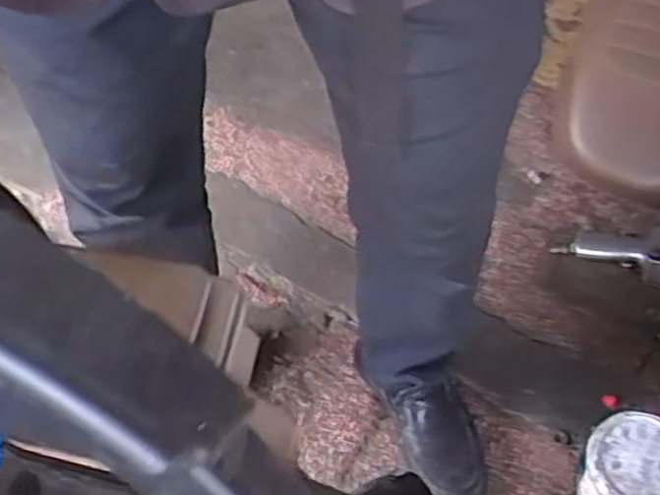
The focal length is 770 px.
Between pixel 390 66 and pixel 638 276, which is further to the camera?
pixel 638 276

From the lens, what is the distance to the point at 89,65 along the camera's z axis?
1.827 ft

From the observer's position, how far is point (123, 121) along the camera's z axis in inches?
23.16

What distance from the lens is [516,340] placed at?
1037 millimetres

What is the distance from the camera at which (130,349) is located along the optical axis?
0.100 m

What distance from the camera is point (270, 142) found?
4.329 ft

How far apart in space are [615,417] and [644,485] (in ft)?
0.363

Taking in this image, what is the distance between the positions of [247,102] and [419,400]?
2.277 feet

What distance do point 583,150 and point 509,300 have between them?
1.101ft

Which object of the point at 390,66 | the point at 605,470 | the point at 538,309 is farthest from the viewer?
the point at 538,309

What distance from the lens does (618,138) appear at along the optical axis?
1.236 meters

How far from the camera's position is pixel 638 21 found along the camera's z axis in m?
1.178

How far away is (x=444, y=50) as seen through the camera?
52.9 cm

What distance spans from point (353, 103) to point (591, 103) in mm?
830

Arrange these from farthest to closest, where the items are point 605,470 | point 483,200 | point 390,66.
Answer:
point 605,470 → point 483,200 → point 390,66

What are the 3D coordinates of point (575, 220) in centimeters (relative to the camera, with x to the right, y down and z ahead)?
(38.8, -4.2, 120.3)

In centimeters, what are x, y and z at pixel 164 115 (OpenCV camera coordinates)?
(-13.4, -10.7, 62.5)

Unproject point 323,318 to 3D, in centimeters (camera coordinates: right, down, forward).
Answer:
(-1.0, 10.1, 109.8)

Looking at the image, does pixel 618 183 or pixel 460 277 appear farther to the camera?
pixel 618 183

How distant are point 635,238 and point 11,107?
1.034m

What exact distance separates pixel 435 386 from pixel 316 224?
33.5 cm

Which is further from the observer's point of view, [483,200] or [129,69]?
[483,200]

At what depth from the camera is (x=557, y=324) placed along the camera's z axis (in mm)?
1056
